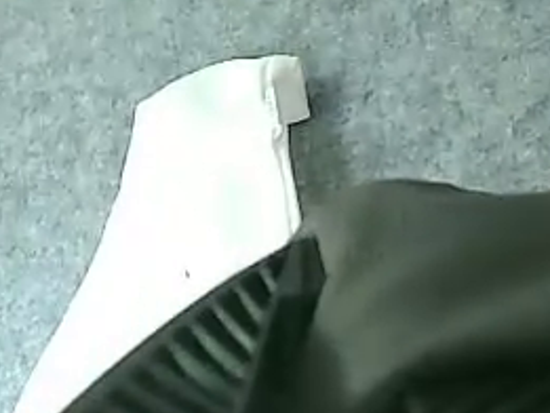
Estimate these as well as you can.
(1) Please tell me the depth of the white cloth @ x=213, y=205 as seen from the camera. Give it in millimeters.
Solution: Looks like 294 mm.
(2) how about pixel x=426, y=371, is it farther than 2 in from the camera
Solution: Yes.
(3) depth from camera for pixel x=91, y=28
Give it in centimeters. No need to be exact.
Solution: 39 cm or so.
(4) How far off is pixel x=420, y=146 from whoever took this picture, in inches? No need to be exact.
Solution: 11 in, roughly.
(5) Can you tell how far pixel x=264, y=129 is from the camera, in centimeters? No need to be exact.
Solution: Its depth is about 29 cm.
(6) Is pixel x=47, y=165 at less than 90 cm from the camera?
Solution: Yes.
